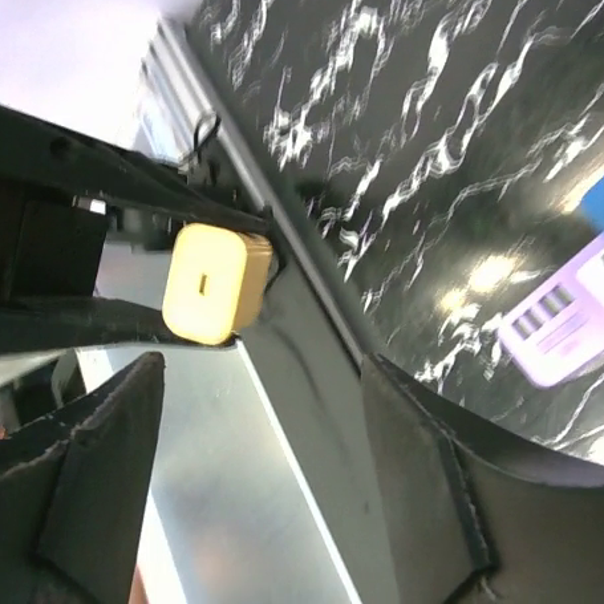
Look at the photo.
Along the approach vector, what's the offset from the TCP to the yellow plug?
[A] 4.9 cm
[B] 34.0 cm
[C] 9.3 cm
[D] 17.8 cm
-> A
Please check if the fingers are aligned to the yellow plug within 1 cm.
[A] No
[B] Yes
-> A
